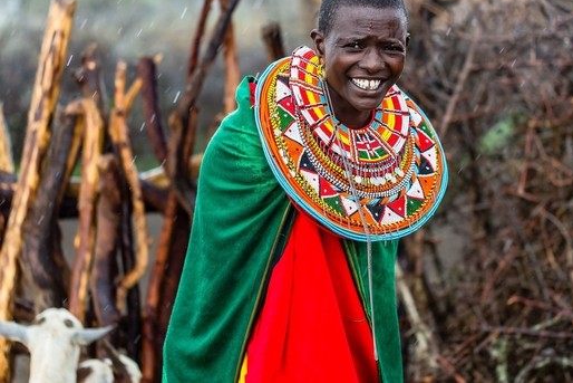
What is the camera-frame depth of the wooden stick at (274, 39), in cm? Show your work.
Edges: (269, 22), (276, 60)
Actual span across the line of sight: about 17.6 cm
Span in pixels = sqrt((276 - 269)^2 + (60 - 22)^2) = 39 px
Focal length: about 2130 px
Distance from the camera = focal length * actual span / span in pixels = 2130 * 17.6 / 39 = 961.2 cm
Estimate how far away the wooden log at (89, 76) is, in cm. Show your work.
Edges: (94, 42), (103, 119)
Actual span across the line of sight: about 35.9 cm
Span in pixels = sqrt((103 - 94)^2 + (119 - 42)^2) = 78 px
Distance from the camera = focal length * actual span / span in pixels = 2130 * 35.9 / 78 = 980.3 cm
